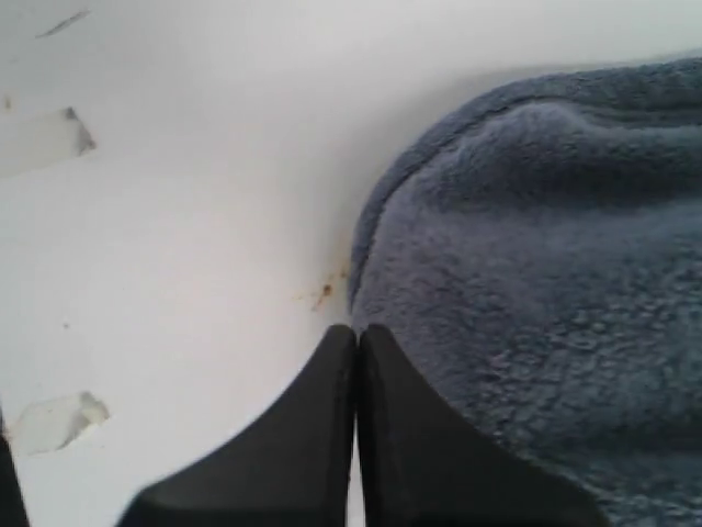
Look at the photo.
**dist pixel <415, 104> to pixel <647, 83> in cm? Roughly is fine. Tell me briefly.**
Close to 8 cm.

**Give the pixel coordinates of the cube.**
I can't see the cube here.

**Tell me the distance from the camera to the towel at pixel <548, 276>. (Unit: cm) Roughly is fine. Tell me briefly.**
Roughly 14 cm from the viewpoint.

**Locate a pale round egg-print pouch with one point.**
No pale round egg-print pouch in view, so I can't say.

